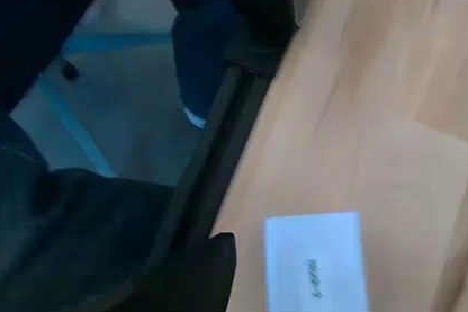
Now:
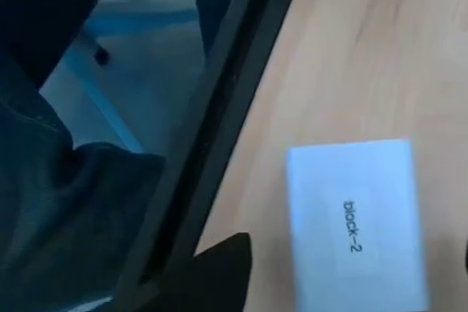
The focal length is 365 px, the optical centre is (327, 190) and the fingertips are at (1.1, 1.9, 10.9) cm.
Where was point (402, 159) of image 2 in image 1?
[353, 228]
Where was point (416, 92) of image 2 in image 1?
[366, 165]
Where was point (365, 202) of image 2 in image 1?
[325, 260]
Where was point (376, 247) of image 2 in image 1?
[332, 295]
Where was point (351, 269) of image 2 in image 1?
[312, 310]
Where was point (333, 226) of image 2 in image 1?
[299, 278]
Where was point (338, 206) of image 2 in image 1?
[303, 263]
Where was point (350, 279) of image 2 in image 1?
out of view
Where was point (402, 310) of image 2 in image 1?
out of view
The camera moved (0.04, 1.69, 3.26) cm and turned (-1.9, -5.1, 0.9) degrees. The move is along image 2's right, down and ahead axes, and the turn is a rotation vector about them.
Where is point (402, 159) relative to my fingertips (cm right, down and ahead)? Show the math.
Match in image 1: (353, 228)
Lens distortion: small
With the camera's turn undone = (353, 228) rotated by (1.9, 5.1, -0.9) degrees = (386, 215)
Parallax in y = 215 − 159 = 56 px
Pixels from centre = 215 − 190 = 25 px
Depth = (focal length × move down − pixels from centre × move ahead) / parallax = (365 × 1.69 − 25 × 3.26) / 56 = (616.85 − 81.5) / 56 = 535.35 / 56 = 9.6 cm
Right of the camera = (x − centre x) × depth / focal length = (402 − 327) × 9.6 / 365 = 2.0 cm
Down from the camera = (y − centre y) × depth / focal length = (159 − 190) × 9.6 / 365 = -0.8 cm
From the fingertips = (right, down, depth) − fingertips = (2.0, -0.8, 9.6) − (1.1, 1.9, 10.9) = (0.9, -2.7, -1.3) cm
Between the fingers? no
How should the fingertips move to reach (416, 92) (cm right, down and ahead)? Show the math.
Match in image 1: (366, 165)
Lens distortion: small
With the camera's turn undone = (366, 165) rotated by (1.9, 5.1, -0.9) degrees = (399, 151)
Parallax in y = 151 − 92 = 59 px
Pixels from centre = 151 − 190 = -39 px
Depth = (focal length × move down − pixels from centre × move ahead) / parallax = (365 × 1.69 − (-39) × 3.26) / 59 = (616.85 − (-127.14)) / 59 = 743.99 / 59 = 12.6 cm
Right of the camera = (x − centre x) × depth / focal length = (416 − 327) × 12.6 / 365 = 3.1 cm
Down from the camera = (y − centre y) × depth / focal length = (92 − 190) × 12.6 / 365 = -3.4 cm
From the fingertips = (right, down, depth) − fingertips = (3.1, -3.4, 12.6) − (1.1, 1.9, 10.9) = (2.0, -5.3, 1.7) cm
Between the fingers? no
